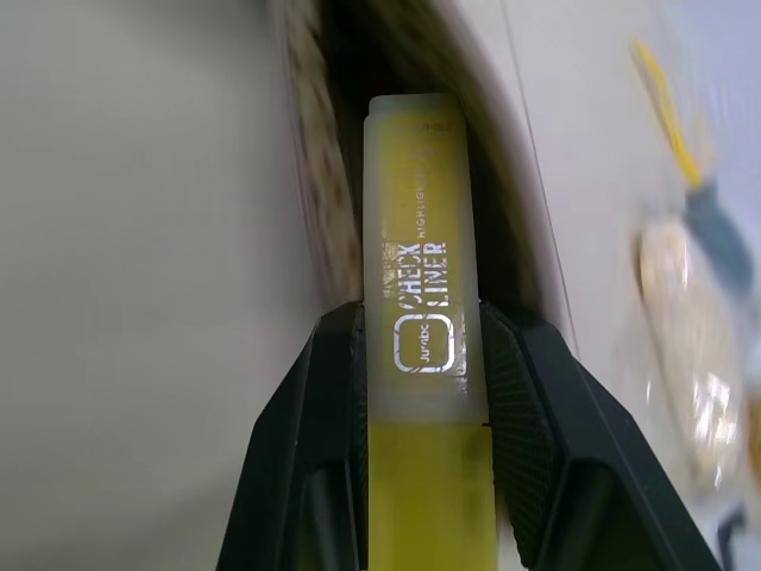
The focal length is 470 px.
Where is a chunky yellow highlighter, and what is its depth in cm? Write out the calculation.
Pixel: (432, 490)
Edges: (366, 334), (479, 332)
Apparent span = √((479 - 366)² + (334 - 332)²) = 113 px
Physical span ≈ 2.2 cm
Depth = focal length · physical span / apparent span = 470 · 2.2 / 113 = 9.2 cm
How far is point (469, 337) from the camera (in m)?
0.09
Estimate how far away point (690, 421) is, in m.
0.34
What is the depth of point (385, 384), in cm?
8.8
